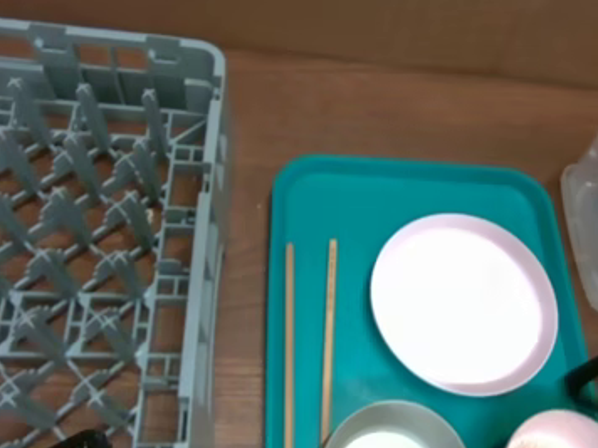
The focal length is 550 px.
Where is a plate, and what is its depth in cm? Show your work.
Location: (461, 287)
Edge pixels: (394, 235), (534, 375)
Apparent size = √((534 − 394)² + (375 − 235)²) = 198 px
True size ≈ 18.7 cm
Distance = focal length × true size / apparent size = 550 × 18.7 / 198 = 51.9 cm
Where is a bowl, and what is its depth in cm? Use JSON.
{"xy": [397, 418], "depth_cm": 44.5}
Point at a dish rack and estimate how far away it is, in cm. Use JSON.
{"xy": [34, 173], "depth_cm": 47.8}
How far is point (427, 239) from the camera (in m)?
0.547
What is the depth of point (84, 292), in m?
0.456
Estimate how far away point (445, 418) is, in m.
0.486
